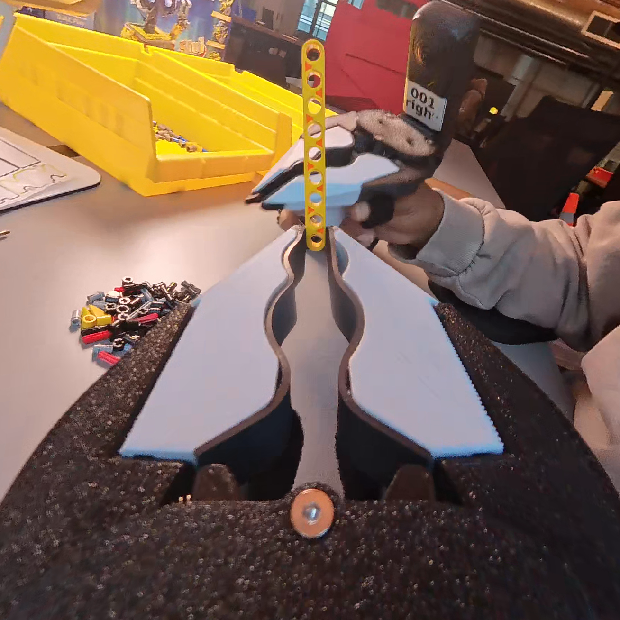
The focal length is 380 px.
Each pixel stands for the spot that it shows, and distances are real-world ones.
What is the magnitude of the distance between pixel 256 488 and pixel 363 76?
1091 millimetres

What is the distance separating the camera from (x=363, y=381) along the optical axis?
0.256 feet

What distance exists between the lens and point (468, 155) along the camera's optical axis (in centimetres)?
127.7

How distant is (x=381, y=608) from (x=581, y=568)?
1.11 inches

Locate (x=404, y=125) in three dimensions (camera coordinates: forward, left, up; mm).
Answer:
(291, -76, 150)

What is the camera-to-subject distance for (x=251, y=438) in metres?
0.07

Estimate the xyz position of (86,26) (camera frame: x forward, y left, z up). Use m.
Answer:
(0.508, 0.313, 0.401)

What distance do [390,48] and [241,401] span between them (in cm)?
114.7

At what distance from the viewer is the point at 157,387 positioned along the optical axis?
0.254 ft

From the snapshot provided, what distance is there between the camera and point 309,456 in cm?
23.3

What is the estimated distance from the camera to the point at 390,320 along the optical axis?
0.301 ft

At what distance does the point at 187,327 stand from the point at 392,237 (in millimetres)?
289

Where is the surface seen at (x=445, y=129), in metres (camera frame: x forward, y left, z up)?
(0.287, -0.109, 0.145)

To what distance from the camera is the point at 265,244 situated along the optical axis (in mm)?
413

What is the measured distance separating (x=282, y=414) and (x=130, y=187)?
1.348 ft

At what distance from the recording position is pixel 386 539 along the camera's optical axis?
53 millimetres

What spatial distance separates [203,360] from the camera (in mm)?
83

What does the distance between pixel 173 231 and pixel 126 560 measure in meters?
0.35
